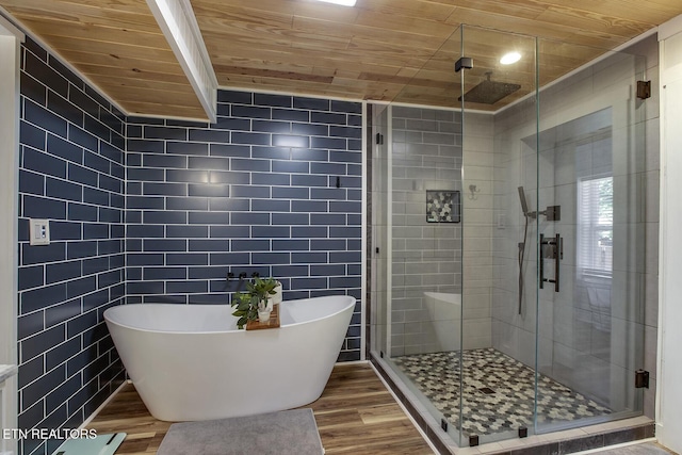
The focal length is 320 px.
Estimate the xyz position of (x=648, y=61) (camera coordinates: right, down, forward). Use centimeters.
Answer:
(196, -106, 205)

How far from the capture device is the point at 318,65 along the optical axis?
95.7 inches

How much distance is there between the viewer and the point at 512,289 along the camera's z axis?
265 centimetres

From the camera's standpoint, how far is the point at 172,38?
1.59 meters

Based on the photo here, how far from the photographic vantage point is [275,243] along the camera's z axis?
2.89 m

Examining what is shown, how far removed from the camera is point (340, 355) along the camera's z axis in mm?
3035

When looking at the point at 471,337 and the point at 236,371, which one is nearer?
the point at 236,371

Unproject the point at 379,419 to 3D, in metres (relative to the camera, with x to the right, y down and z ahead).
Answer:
(0.26, 1.30, 2.19)

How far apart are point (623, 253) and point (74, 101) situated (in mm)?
3639

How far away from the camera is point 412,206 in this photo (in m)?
2.74

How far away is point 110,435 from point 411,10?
310 cm

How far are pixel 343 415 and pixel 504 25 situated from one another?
273cm

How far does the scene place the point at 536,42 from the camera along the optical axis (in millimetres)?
2033

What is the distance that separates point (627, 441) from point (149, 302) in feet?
11.4

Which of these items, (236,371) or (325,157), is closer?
(236,371)

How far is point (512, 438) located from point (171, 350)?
208 cm

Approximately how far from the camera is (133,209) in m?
2.67

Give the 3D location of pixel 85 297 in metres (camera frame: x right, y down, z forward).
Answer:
(-1.69, 0.47, 2.13)

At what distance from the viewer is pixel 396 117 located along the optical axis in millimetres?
2877

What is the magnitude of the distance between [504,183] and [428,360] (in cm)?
156

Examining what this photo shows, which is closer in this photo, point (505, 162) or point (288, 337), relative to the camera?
point (288, 337)
